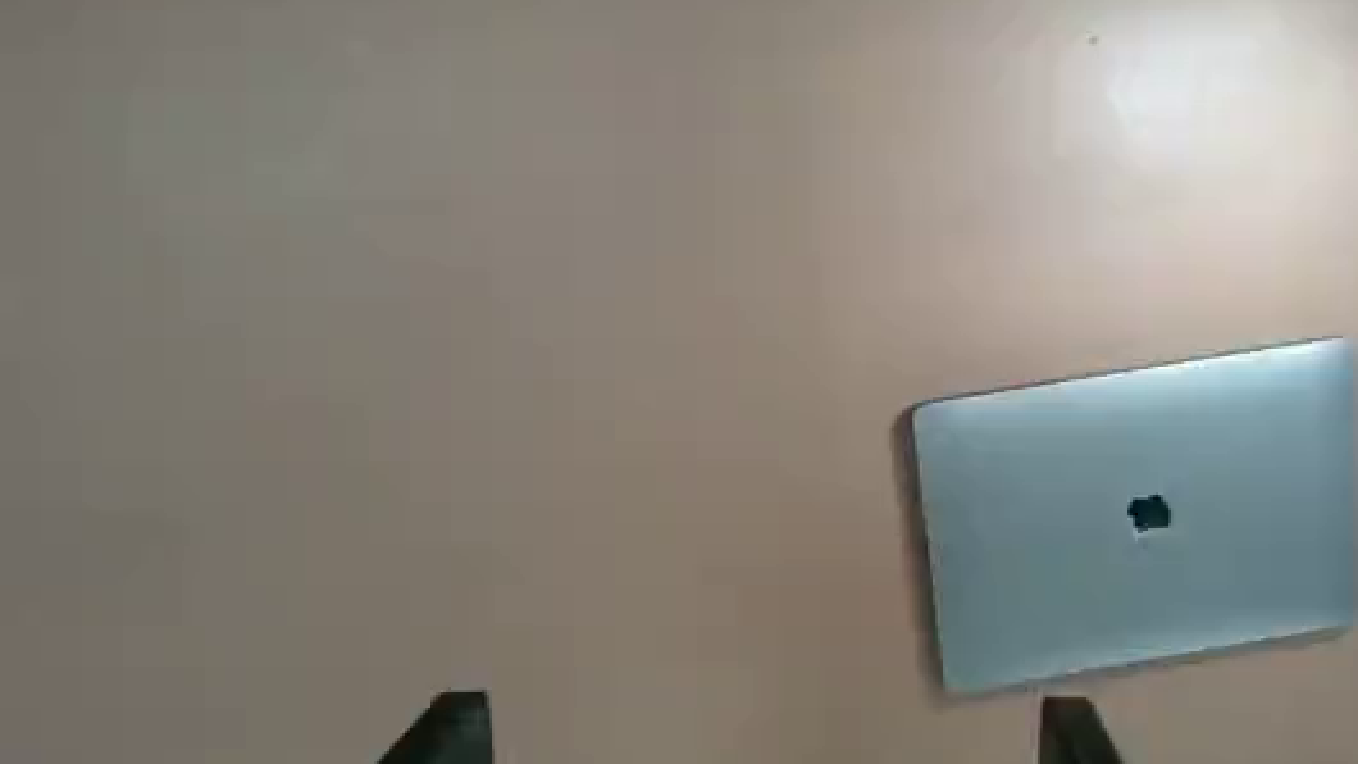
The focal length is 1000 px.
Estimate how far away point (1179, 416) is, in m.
0.65
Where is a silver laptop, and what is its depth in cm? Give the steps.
Location: (1154, 514)
Endpoints: (928, 550), (1356, 483)
Apparent size = √((1356 − 928)² + (550 − 483)²) = 433 px
Physical size ≈ 29.7 cm
Depth = focal length × physical size / apparent size = 1000 × 29.7 / 433 = 68.6 cm
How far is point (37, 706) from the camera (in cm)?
65.3
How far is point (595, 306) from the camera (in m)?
0.62
